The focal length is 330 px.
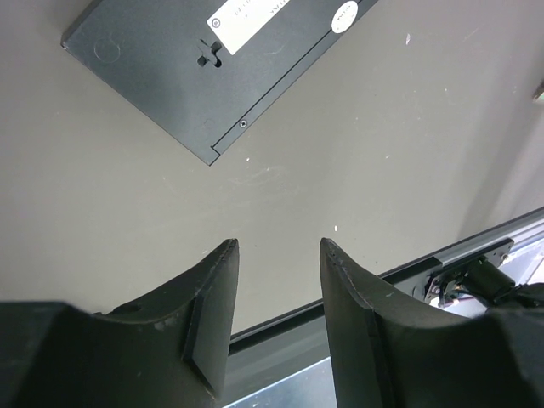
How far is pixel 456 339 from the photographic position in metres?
0.041

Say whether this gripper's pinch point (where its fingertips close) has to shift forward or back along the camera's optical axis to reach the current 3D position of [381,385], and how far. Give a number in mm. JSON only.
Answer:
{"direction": "back", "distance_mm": 84}

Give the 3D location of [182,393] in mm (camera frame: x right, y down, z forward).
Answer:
(-21, 42, 73)

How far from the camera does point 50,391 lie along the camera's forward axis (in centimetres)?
3.5

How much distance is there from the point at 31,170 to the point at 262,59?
150 millimetres

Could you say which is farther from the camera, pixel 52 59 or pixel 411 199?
pixel 411 199

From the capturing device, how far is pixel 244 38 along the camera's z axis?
18.0 cm

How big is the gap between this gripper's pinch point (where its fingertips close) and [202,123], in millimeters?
94

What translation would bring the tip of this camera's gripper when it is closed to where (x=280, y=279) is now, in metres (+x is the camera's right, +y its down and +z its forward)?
(0.003, 0.062, 0.213)

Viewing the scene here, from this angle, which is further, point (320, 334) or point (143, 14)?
point (320, 334)

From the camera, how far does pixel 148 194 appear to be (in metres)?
0.236

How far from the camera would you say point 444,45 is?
0.277 metres

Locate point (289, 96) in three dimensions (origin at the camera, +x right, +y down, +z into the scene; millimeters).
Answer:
(9, -79, 241)

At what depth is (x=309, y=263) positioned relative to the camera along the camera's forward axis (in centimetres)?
37.0

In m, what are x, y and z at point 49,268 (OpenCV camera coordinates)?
(-0.162, 0.045, 0.234)

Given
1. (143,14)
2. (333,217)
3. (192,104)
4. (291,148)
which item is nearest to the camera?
(143,14)

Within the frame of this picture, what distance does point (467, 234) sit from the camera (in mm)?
511

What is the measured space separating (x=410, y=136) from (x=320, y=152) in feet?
0.341

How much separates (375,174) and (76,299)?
11.29 inches

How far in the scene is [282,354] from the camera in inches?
17.94

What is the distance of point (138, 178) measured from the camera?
226 mm

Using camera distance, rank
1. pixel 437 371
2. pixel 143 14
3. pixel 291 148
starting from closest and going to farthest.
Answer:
1. pixel 437 371
2. pixel 143 14
3. pixel 291 148

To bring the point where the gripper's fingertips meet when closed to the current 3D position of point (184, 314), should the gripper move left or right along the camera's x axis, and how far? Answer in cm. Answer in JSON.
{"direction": "left", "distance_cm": 2.1}

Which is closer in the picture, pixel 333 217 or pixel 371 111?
pixel 371 111

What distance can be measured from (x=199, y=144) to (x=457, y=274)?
0.519 metres

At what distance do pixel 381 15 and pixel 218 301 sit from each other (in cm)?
23.2

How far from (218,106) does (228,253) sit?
0.107 m
